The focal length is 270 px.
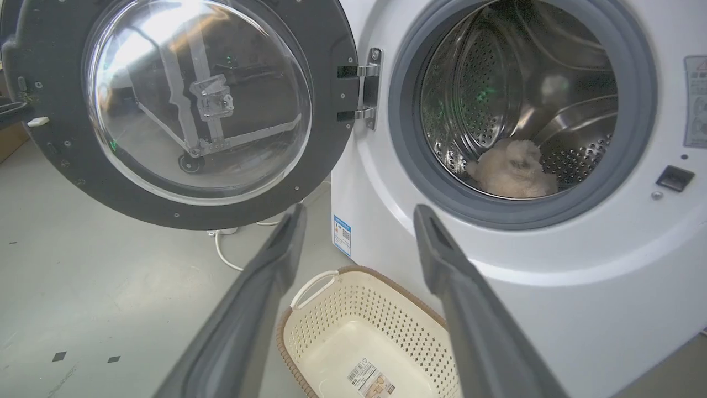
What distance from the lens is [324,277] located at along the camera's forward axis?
21.37 inches

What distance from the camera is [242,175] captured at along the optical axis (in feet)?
1.336

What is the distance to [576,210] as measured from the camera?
12.69 inches

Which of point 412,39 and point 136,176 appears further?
point 412,39

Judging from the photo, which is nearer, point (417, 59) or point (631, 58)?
point (631, 58)

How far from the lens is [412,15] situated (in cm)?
38.9

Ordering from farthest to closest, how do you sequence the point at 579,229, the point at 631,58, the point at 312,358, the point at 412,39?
the point at 312,358
the point at 412,39
the point at 579,229
the point at 631,58

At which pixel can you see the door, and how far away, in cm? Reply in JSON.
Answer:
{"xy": [331, 110], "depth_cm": 46.3}

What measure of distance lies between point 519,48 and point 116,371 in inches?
43.49

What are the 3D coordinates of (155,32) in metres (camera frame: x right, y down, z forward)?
(-0.227, -0.191, 0.303)

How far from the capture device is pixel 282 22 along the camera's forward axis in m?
0.361

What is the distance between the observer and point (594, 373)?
35.4 cm

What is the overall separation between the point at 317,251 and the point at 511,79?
2.234ft

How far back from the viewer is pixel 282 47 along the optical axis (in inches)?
12.75

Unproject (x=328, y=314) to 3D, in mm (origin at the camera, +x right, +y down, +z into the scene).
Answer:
(-48, 253, 580)

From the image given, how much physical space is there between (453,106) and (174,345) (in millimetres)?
906

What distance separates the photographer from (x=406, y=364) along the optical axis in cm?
54.8

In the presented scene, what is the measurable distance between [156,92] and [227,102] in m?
0.084
